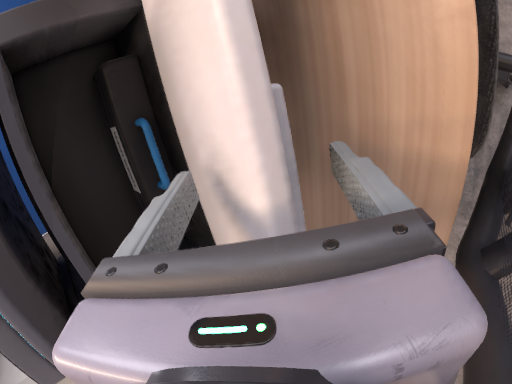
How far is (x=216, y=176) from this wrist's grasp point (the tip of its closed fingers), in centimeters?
3.3

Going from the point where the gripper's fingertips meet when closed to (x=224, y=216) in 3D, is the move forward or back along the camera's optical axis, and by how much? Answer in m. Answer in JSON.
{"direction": "forward", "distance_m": 0.037}

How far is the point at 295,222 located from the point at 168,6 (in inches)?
6.42

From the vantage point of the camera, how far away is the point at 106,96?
10.94 inches

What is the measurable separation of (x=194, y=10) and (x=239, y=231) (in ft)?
0.492

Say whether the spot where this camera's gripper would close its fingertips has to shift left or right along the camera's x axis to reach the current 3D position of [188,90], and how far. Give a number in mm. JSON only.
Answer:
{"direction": "left", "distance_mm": 51}

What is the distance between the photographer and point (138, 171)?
1.034 feet

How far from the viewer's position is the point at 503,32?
42.2 centimetres

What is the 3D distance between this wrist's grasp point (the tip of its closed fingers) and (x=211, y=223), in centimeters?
15.0

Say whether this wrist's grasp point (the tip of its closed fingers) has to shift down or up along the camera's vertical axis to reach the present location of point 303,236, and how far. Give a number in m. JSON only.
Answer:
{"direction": "down", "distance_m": 0.028}

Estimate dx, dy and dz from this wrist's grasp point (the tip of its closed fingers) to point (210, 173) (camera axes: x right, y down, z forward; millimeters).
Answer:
(-40, 0, 19)

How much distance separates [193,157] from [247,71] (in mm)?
158

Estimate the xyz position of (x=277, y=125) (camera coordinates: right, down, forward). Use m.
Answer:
(0.010, -0.031, 0.117)

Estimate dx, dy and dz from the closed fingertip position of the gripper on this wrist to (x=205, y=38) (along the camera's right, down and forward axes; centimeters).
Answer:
(-2.8, -5.7, -7.9)

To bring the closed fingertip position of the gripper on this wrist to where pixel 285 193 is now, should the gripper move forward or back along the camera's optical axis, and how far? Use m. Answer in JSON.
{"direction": "back", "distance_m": 0.054}

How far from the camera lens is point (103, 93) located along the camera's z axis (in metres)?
0.282

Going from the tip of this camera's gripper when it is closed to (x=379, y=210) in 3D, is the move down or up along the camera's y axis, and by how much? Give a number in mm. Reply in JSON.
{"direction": "down", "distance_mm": 22}

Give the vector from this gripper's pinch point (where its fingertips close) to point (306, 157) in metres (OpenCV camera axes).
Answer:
(0.059, -0.028, 0.131)

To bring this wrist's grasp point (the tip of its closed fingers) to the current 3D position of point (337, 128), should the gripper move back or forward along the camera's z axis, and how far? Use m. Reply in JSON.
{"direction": "forward", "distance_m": 0.081}

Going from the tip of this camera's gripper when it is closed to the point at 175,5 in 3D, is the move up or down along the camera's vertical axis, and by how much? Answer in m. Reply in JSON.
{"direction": "up", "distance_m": 0.098}
